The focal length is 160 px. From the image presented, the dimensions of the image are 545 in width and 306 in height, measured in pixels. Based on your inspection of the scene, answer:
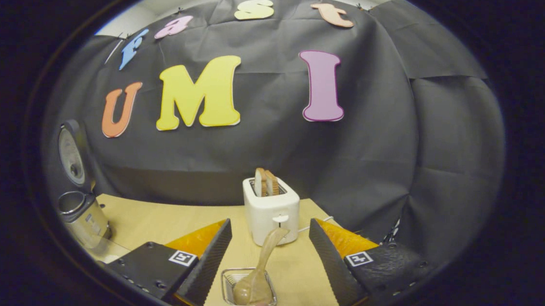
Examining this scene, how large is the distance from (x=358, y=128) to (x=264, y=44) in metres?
0.494

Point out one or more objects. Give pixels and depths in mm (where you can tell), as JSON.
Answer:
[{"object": "wooden spoon", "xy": [258, 276]}, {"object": "white toaster", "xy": [271, 208], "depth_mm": 302}, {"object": "open cooker", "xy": [81, 212]}, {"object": "wire chopstick holder", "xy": [227, 292]}]

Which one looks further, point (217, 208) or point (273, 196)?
point (217, 208)

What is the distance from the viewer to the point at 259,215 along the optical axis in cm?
30.1

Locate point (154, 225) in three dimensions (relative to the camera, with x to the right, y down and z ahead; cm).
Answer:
(-38.5, 26.1, 35.4)

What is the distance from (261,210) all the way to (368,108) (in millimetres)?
529

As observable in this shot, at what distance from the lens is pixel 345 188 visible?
0.547 metres

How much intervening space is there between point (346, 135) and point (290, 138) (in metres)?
0.203

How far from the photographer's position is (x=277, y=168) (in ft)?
1.728

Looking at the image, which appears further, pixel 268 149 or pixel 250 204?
pixel 268 149

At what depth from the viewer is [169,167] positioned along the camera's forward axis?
1.625ft

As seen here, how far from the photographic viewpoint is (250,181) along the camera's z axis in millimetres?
472

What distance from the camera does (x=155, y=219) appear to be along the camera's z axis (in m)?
0.394

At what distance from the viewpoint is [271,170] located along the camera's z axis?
20.67 inches

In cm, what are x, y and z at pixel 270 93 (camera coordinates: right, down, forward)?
(-0.4, -21.6, 47.7)

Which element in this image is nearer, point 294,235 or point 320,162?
point 294,235

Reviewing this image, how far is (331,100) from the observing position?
469 millimetres

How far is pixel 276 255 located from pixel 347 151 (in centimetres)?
44.3
